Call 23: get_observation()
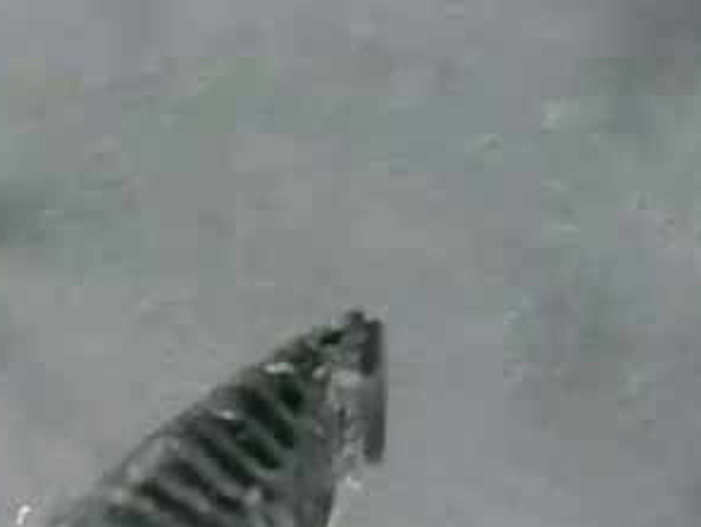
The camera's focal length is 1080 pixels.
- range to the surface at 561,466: 19.4 cm
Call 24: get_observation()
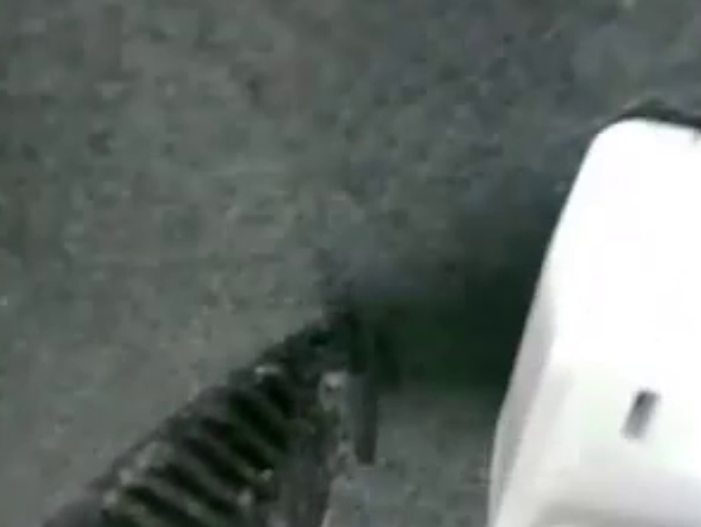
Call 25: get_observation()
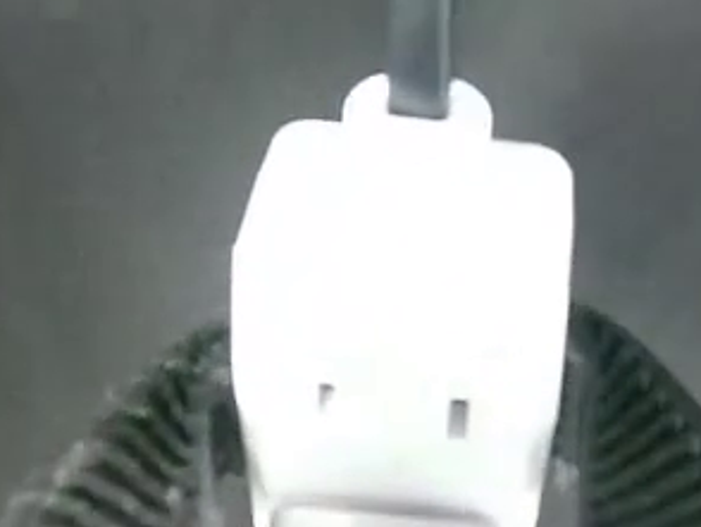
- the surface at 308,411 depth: 11.0 cm
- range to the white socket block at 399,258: 10.3 cm
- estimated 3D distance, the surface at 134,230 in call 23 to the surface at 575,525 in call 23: 10.1 cm
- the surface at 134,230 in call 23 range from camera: 17.0 cm
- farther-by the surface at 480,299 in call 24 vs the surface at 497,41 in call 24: 2.1 cm
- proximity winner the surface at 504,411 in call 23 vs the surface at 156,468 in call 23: the surface at 156,468 in call 23
